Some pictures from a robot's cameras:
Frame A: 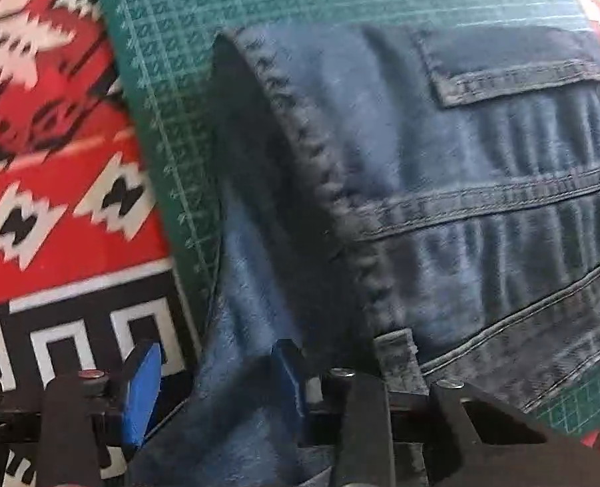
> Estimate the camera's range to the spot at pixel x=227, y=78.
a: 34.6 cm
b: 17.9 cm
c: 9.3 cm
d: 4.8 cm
b
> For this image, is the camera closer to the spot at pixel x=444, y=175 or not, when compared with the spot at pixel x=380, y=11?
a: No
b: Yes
b
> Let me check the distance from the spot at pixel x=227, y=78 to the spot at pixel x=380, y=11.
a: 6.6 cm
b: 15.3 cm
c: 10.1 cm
c
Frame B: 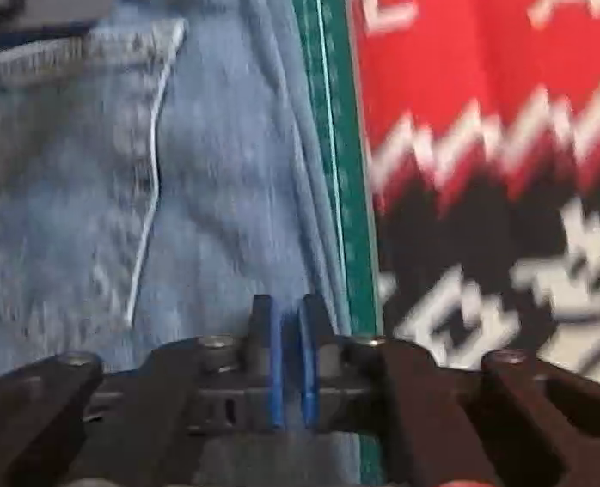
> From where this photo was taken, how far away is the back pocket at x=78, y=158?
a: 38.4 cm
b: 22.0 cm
b
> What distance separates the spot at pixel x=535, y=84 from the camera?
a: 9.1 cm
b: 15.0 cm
b
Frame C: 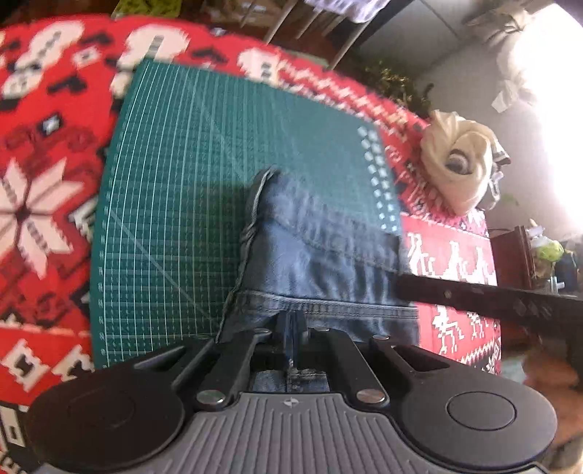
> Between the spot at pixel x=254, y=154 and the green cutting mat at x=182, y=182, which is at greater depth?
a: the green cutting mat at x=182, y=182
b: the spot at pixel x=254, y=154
b
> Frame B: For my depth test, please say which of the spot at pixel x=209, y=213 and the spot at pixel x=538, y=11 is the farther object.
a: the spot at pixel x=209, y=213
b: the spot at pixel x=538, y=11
a
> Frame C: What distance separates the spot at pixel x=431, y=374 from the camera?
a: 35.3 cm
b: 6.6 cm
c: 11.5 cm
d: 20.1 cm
b
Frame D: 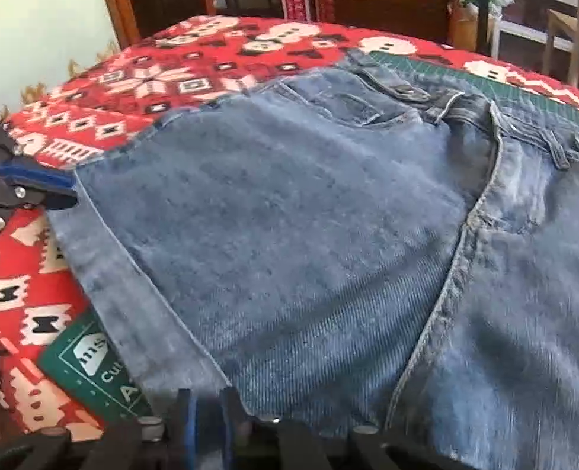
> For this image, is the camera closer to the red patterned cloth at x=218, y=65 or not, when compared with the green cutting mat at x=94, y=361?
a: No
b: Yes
a
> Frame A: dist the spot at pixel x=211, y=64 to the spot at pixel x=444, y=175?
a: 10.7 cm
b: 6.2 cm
a
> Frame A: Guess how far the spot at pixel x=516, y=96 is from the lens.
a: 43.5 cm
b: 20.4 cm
b
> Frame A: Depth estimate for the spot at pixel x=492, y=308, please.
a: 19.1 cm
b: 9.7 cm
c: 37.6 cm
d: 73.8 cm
a
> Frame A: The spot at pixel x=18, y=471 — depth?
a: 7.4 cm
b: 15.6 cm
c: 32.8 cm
b
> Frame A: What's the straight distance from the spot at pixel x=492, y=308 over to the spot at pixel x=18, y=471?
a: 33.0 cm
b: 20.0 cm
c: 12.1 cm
b
